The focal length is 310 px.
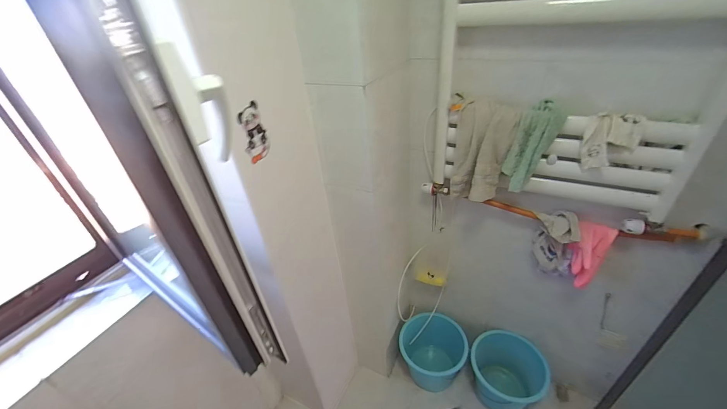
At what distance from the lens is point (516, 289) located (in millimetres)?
1319

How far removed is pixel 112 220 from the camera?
0.783 meters

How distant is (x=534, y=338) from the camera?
4.548 ft

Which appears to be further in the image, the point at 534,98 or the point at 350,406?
the point at 350,406

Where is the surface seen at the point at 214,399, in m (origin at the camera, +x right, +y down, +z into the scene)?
(-0.561, 0.733, 1.167)

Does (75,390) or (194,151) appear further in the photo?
(75,390)

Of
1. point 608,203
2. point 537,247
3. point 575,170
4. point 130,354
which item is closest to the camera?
point 130,354

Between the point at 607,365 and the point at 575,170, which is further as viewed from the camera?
the point at 607,365

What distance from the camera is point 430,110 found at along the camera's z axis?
0.992 m

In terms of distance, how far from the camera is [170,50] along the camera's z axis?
310 mm

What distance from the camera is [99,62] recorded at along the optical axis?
289mm

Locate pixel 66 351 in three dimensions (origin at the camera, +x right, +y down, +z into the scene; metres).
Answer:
(-0.746, 0.370, 0.779)

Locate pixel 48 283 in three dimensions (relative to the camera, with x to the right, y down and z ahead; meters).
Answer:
(-0.807, 0.202, 0.795)

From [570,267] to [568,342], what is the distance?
0.460 meters

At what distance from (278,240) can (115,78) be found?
67.7 centimetres

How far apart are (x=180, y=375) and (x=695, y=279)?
156.8cm

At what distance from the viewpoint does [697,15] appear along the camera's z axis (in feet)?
2.399

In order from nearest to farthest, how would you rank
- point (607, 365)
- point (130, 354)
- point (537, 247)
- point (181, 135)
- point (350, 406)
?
1. point (181, 135)
2. point (130, 354)
3. point (537, 247)
4. point (607, 365)
5. point (350, 406)

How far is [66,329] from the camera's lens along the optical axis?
2.569 ft

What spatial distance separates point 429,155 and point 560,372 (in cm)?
117.8

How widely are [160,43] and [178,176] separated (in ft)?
0.467

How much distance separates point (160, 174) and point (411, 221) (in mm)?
1031

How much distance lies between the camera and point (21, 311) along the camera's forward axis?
75.7 centimetres
